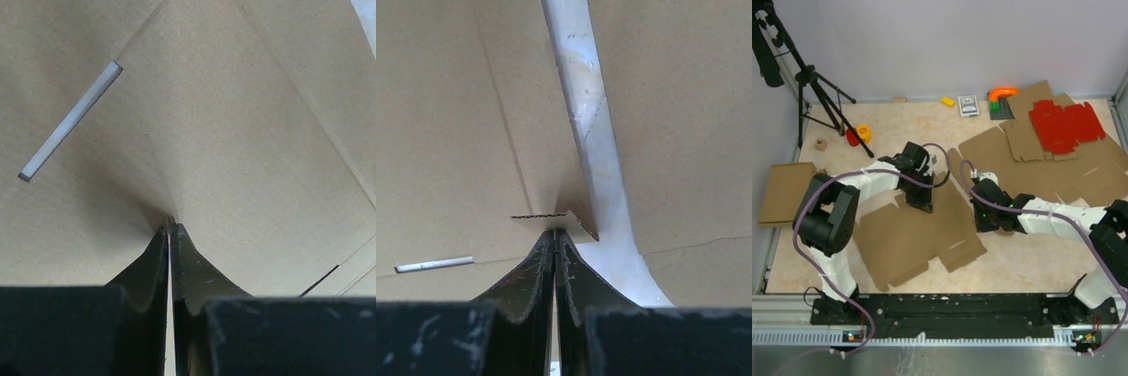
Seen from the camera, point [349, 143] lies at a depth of 164mm.
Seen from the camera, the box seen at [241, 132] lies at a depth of 137mm.
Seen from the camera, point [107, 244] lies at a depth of 145mm.
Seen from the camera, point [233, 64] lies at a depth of 120mm.
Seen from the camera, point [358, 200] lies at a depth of 193mm.
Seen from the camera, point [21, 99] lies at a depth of 98mm.
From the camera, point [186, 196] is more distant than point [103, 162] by 24mm.
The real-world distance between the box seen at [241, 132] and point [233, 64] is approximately 28mm.
